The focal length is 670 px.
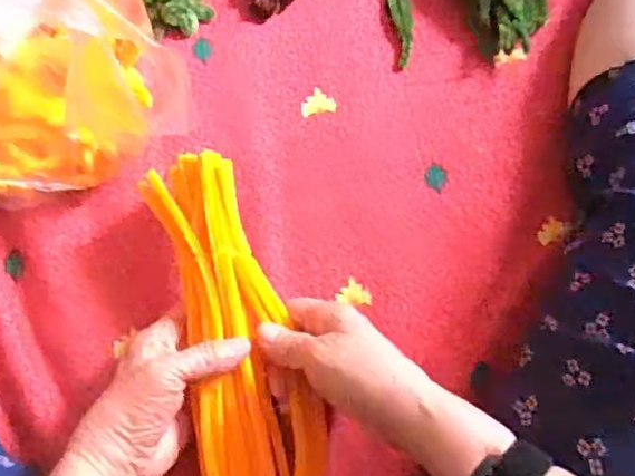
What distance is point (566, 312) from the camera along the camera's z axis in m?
0.422

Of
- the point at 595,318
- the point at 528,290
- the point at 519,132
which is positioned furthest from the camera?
the point at 519,132

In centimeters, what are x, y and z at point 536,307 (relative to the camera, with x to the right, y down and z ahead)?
(14.2, 4.5, 44.1)

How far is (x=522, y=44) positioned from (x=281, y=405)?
0.326m

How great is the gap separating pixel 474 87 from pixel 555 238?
141 mm

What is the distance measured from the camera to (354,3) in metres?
0.540

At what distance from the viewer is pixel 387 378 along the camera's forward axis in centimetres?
38.3

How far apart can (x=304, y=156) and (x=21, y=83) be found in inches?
8.13

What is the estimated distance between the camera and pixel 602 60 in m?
0.506

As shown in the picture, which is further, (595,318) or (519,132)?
(519,132)

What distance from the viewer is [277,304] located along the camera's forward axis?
1.468 ft

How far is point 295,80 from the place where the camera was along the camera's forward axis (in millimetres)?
525

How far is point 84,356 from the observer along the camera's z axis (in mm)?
461

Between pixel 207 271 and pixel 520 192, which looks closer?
pixel 207 271

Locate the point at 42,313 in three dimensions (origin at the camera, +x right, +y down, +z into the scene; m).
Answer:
(-0.193, 0.053, 0.468)

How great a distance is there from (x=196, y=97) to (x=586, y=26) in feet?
1.031

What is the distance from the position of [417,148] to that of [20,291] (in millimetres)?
312

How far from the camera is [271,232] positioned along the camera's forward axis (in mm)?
496

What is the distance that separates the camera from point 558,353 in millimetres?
416

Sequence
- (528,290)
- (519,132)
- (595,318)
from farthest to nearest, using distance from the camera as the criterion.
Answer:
(519,132) > (528,290) > (595,318)

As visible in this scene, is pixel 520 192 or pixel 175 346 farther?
pixel 520 192

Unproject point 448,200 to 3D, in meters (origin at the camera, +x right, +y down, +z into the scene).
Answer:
(0.098, -0.029, 0.504)

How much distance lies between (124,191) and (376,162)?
0.638 feet
